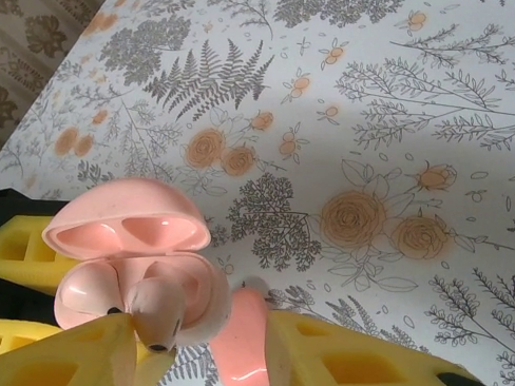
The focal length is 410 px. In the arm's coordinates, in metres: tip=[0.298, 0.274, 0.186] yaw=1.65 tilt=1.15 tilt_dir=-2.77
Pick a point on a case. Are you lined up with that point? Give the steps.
Case: at (127, 224)
Where the gripper would land if lowered vertically: (201, 330)
Offset right in the image: about -0.013 m
Offset up in the image: about 0.026 m
Image right, in the arm's axes = (cos(yaw), sin(yaw)) = (cos(1.65), sin(1.65)) = (-0.079, 0.997)
Image up, in the arm's axes = (-sin(yaw), cos(yaw)) = (-0.997, -0.079)
Move = offset right * image right + offset up * image up = -0.013 * (-0.079, 0.997) + 0.026 * (-0.997, -0.079) = (-0.025, -0.015) m
Target = tip + move = (0.298, 0.274) + (-0.025, -0.015) = (0.273, 0.259) m
Length of the move = sqrt((-0.025)^2 + (-0.015)^2) = 0.029 m
Lined up (within 0.02 m)? 0.029 >= 0.02, so no
